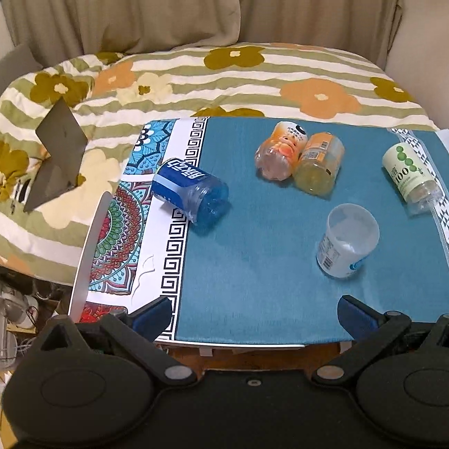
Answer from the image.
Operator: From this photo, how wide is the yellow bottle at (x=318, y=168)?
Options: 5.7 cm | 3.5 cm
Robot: 5.7 cm
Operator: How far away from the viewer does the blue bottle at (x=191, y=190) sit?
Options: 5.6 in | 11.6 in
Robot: 11.6 in
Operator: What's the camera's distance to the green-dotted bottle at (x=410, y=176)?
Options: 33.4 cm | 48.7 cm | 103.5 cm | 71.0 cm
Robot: 33.4 cm
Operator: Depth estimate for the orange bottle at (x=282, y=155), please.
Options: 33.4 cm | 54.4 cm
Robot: 33.4 cm
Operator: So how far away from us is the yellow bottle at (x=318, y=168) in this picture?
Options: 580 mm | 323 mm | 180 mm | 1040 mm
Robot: 323 mm
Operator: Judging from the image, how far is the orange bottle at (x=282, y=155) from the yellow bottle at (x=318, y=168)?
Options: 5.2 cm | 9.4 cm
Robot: 5.2 cm
